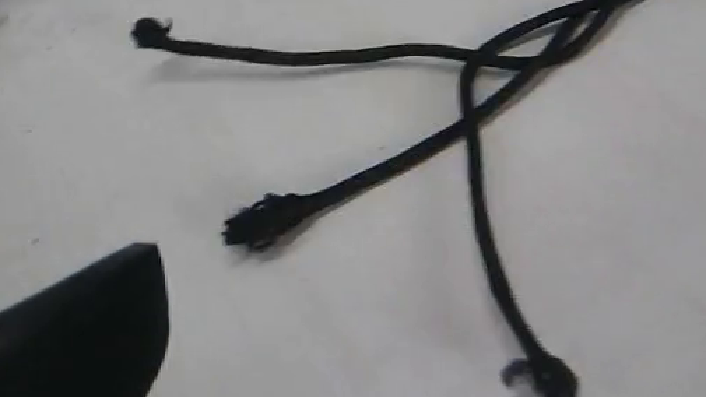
The off-center distance of the knot at pixel (552, 380) from the gripper centerline is 4.1 centimetres to the right.
The remaining forward travel before the fingers are even with the knot at pixel (552, 380) is 9.0 centimetres.
In the gripper frame, the vertical correction needed to align with the knot at pixel (552, 380) is 8.9 centimetres down.
